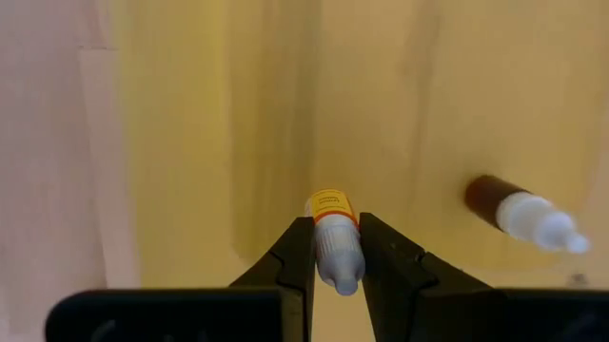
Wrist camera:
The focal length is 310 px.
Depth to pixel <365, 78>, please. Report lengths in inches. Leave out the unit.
4.8
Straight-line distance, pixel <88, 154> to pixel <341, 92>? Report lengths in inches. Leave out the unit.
4.1
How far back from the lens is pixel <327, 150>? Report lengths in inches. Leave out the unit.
5.1
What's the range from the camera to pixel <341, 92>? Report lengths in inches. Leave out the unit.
4.8
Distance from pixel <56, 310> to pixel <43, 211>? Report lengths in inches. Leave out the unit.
4.9
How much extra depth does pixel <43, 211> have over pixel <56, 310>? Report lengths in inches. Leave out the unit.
3.6
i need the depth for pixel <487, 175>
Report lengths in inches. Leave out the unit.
5.3
